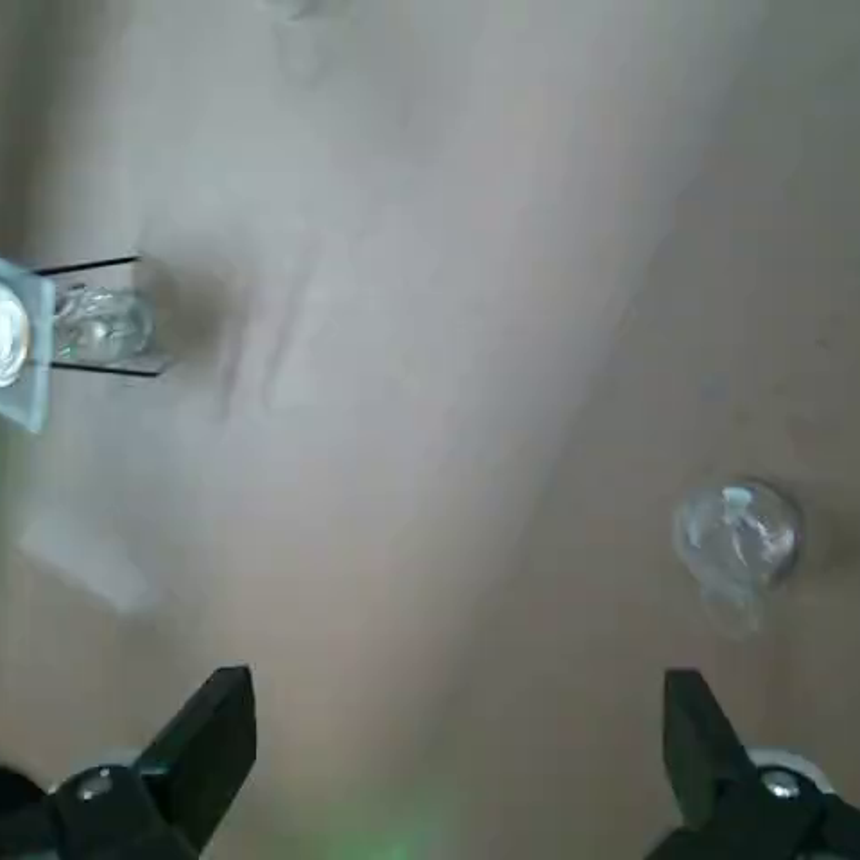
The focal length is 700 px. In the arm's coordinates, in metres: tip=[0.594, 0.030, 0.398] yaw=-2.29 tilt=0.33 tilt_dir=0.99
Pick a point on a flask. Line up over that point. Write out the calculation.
Flask: pixel (735, 533)
Where the gripper would land: (663, 423)
Error right in the image ≈ 0.056 m
Error up in the image ≈ -0.082 m
Image right, in the arm's axes = (cos(yaw), sin(yaw)) = (cos(-2.29), sin(-2.29)) = (-0.659, -0.752)
Image up, in the arm's axes = (-sin(yaw), cos(yaw)) = (0.752, -0.659)
Move = error right × image right + error up × image up = 0.056 × (-0.659, -0.752) + (-0.082) × (0.752, -0.659) = (-0.099, 0.012) m
Goal = tip + move = (0.594, 0.030) + (-0.099, 0.012) = (0.495, 0.042) m
Length of the move = √((-0.099)² + 0.012²) = 0.100 m
Lined up already (within 0.02 m)? 0.100 ≥ 0.02, so no
